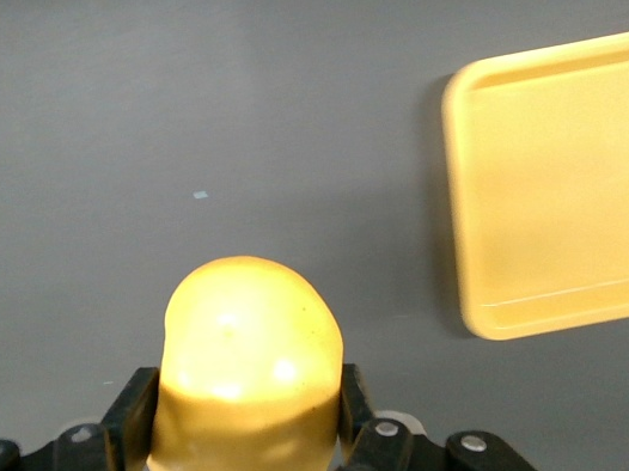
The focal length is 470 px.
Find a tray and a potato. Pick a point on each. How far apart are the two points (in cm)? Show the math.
Tray: pixel (561, 191), depth: about 44.3 cm
Potato: pixel (248, 389), depth: about 13.5 cm
Offset across the image: about 29.4 cm
Depth offset = 44.3 - 13.5 = 30.8 cm
Distance = sqrt(offset across the image^2 + depth offset^2) = sqrt(29.4^2 + 30.8^2) = 42.6 cm
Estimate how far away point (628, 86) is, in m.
0.423
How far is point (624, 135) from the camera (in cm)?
43.3
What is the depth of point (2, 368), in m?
0.471
